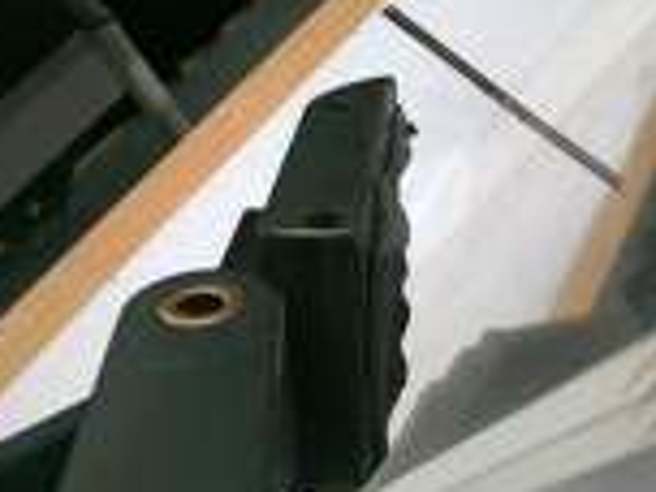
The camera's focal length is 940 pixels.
Question: Which object, the spot at [118, 248] or the spot at [118, 71], has more distance to the camera?
Answer: the spot at [118, 71]

Question: More than 0.05 meters between the camera and the spot at [347, 312]? Write 1 for yes and 0 for no.
Answer: 1

Question: Given 4.3 meters, is the spot at [131, 179] nearer the camera than that? Write 1 for yes and 0 for no.
Answer: 1

Question: depth from camera for the spot at [287, 291]
Answer: 0.089 meters

Question: Tell me the distance between the spot at [131, 179] and the spot at [347, 312].
Answer: 2.235 meters

Question: In this picture, how far from the camera is the spot at [429, 105]?
Answer: 0.433 meters

Question: Less than 3 meters from the camera: is that where the spot at [79, 71] is? Write 1 for yes and 0 for no.
Answer: 1

